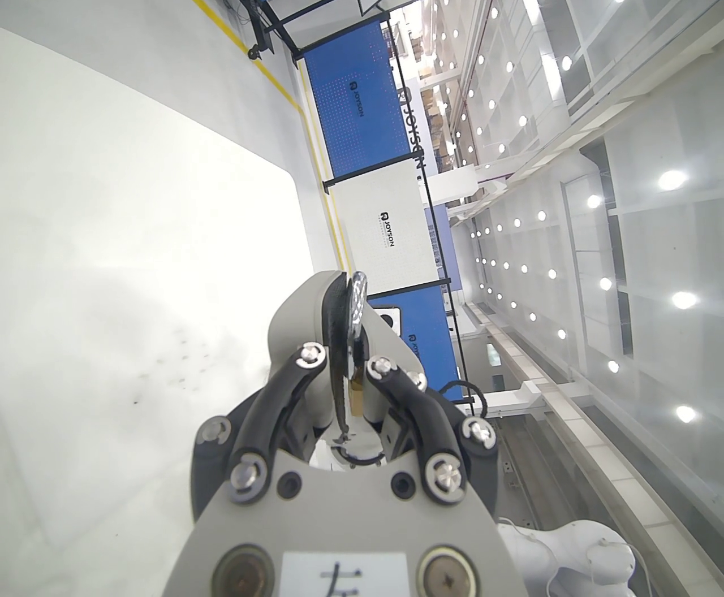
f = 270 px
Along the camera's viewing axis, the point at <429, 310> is 3.01 m out.
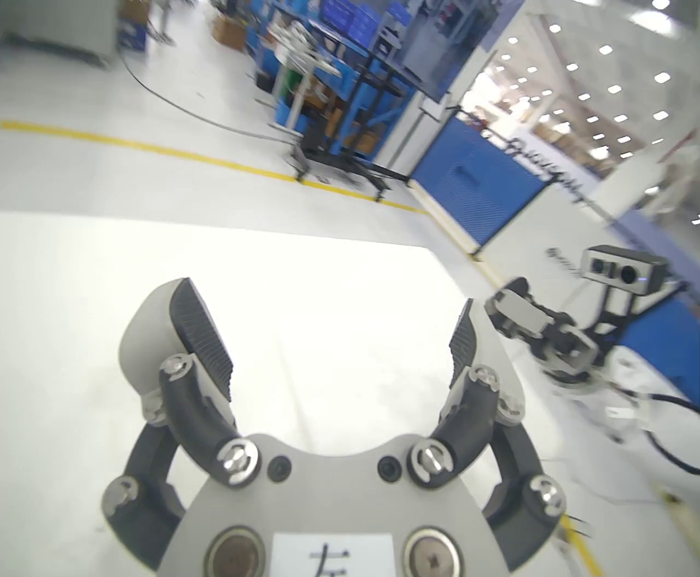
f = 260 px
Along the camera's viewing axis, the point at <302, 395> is 0.33 m out.
